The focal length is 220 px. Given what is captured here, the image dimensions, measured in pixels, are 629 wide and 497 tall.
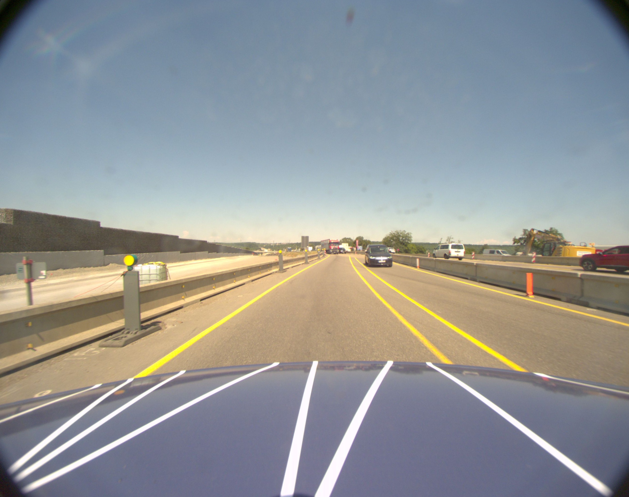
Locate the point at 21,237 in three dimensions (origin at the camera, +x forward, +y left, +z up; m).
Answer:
(15.76, 20.99, 0.93)

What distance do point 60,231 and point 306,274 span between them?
21650mm

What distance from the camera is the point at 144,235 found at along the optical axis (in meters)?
31.0

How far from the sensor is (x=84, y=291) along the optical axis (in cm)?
1066

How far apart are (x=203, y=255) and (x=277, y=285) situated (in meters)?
54.3

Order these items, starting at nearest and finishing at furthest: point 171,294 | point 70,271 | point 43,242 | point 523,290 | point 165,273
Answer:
point 171,294 < point 523,290 < point 165,273 < point 43,242 < point 70,271

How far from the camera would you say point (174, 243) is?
4074 cm

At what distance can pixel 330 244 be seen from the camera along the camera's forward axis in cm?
5820

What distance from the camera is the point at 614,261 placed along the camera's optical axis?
471 inches

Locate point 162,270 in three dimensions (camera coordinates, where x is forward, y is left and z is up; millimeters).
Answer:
(9297, 6442, -810)

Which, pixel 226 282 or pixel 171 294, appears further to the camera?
pixel 226 282

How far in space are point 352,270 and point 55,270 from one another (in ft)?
78.4

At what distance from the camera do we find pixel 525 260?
24194mm

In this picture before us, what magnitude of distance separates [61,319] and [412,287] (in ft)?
31.4

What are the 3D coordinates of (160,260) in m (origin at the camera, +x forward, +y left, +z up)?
(35.05, 24.62, -1.57)

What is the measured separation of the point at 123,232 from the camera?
86.9ft

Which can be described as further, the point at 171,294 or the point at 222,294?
the point at 222,294

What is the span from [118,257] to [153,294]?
27780 millimetres

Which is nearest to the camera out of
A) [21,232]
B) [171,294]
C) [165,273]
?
[171,294]

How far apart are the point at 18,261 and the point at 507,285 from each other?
28.3m

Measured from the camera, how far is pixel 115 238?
2527cm

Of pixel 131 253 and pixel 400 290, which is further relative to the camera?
pixel 131 253

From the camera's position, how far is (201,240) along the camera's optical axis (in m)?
56.1
